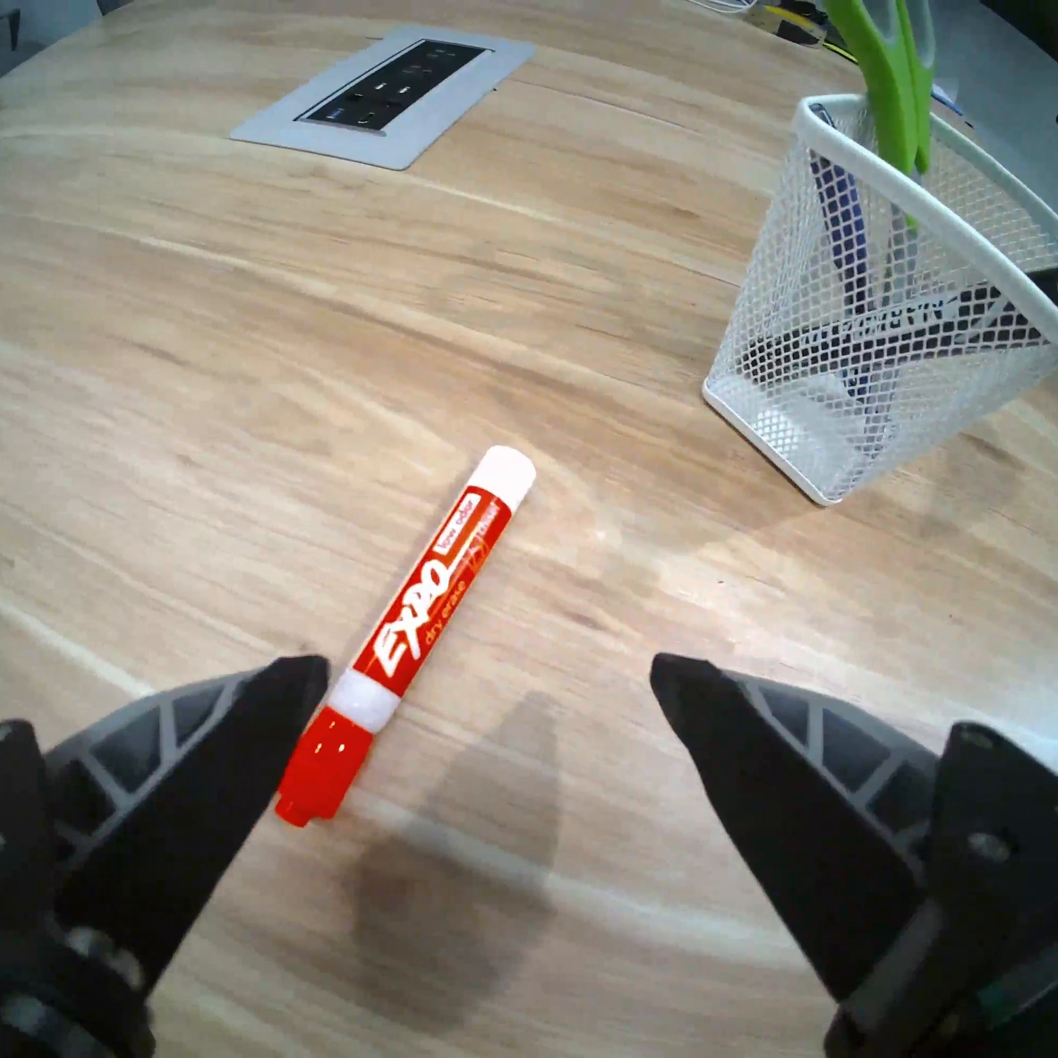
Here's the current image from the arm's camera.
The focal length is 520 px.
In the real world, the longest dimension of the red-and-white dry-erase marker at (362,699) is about 12 centimeters.
